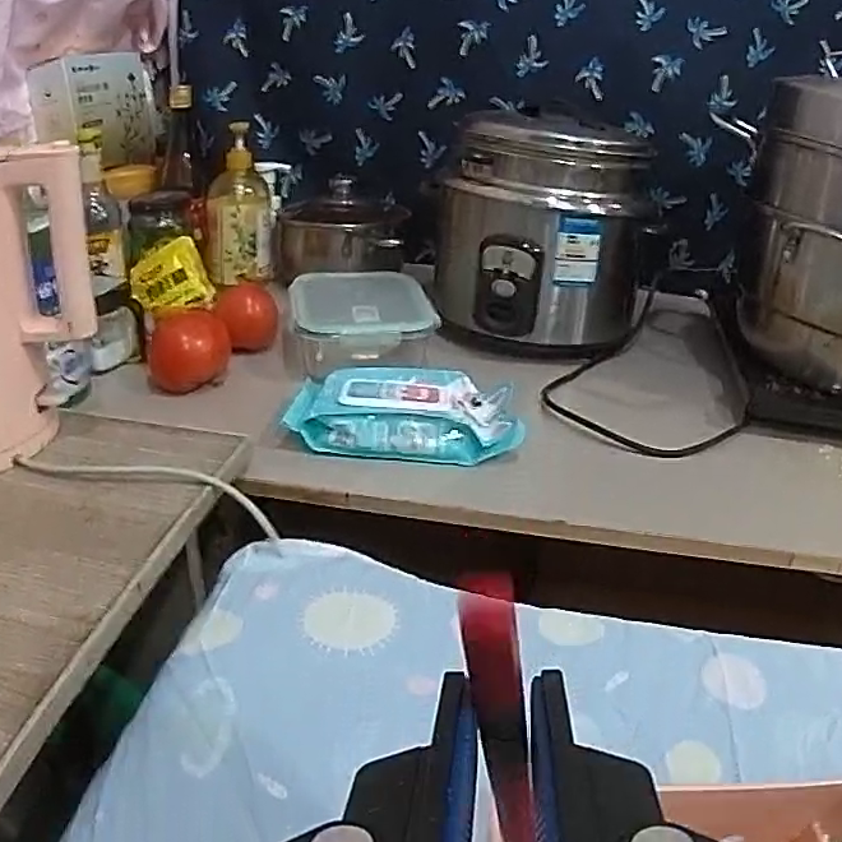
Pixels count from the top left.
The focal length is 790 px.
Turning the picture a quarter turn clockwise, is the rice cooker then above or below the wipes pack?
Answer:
below
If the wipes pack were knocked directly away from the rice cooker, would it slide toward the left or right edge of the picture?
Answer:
left
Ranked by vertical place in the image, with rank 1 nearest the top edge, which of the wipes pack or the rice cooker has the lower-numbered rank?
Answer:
the rice cooker
